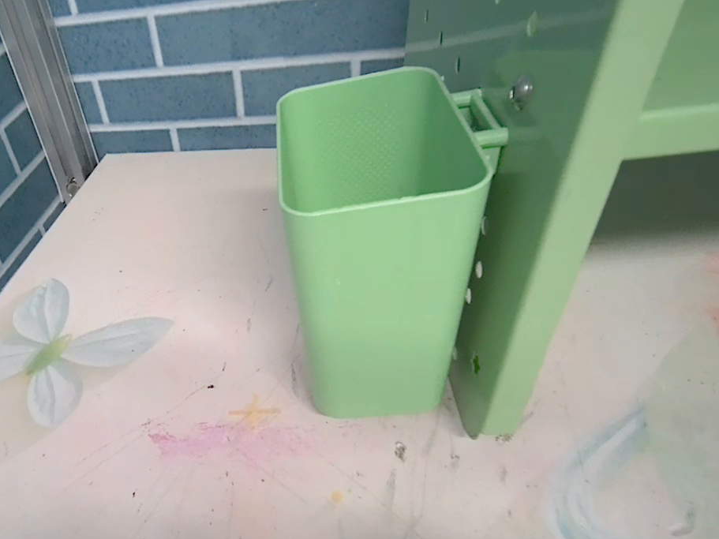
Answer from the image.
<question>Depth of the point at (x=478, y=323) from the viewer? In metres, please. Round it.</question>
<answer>0.22 metres</answer>
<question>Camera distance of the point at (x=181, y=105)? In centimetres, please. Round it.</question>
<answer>46 centimetres</answer>
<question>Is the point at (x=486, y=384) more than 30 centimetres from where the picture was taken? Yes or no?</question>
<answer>No</answer>
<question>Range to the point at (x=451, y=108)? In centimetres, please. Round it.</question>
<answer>21 centimetres</answer>
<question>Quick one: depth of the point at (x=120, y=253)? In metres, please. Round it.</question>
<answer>0.34 metres</answer>
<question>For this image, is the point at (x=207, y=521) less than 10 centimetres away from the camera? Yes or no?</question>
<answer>No</answer>
